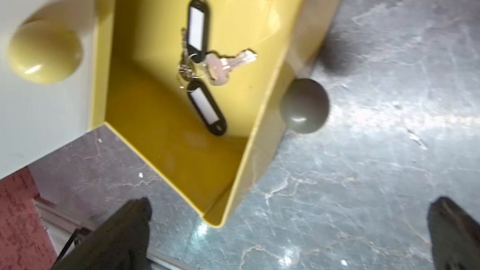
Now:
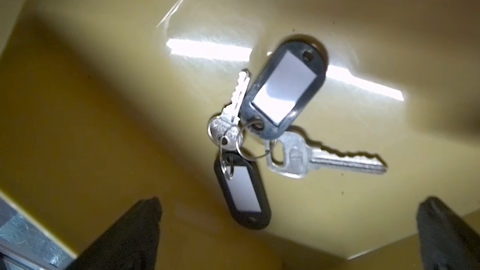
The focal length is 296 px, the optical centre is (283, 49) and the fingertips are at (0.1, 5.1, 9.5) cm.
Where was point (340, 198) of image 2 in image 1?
[250, 91]
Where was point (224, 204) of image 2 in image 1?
[201, 122]
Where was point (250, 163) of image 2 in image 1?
[201, 84]
